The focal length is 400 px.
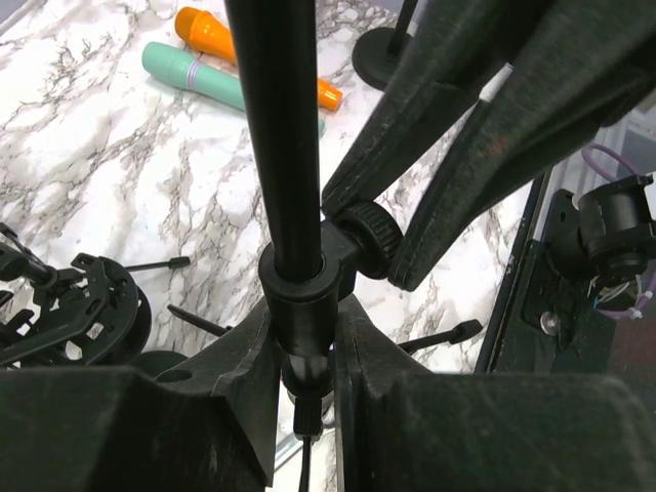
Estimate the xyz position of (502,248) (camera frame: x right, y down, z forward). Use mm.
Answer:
(217, -3, 504)

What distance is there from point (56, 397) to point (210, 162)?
48.7 centimetres

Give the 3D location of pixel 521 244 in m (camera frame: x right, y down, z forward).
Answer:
(0.244, -0.008, 0.511)

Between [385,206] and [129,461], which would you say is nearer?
[129,461]

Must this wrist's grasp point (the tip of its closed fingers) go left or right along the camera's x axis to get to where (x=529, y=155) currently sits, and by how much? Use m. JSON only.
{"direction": "right", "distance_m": 0.062}

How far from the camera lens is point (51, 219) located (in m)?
0.438

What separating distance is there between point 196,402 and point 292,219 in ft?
0.131

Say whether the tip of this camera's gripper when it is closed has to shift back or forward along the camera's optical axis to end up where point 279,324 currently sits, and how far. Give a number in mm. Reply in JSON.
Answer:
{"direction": "back", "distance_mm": 45}

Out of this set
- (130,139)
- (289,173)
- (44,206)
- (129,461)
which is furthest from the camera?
(130,139)

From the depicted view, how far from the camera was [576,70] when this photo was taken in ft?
0.241

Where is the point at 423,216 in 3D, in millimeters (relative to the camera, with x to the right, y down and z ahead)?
(22, -8, 95)

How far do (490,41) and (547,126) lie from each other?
1.05 inches

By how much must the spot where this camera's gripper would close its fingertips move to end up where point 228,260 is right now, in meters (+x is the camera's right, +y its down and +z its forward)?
(-0.109, -0.008, 0.301)

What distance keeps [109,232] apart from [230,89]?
8.72 inches

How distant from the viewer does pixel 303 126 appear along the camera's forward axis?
0.060 m

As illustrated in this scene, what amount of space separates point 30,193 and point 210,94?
9.24 inches

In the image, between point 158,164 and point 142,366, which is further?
point 158,164

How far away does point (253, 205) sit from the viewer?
1.564 feet

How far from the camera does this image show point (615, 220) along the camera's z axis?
38.3 cm

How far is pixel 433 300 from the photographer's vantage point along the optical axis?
46.8 cm

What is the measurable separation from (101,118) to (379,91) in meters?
0.363

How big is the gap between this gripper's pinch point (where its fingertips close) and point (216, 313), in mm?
306

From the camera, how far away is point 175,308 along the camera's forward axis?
0.424m

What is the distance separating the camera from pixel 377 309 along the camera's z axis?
45.5cm

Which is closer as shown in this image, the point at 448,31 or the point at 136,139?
the point at 448,31

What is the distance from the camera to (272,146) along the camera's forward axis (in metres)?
0.062

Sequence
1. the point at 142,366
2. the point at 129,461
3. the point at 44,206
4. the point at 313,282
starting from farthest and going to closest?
the point at 44,206 → the point at 142,366 → the point at 313,282 → the point at 129,461
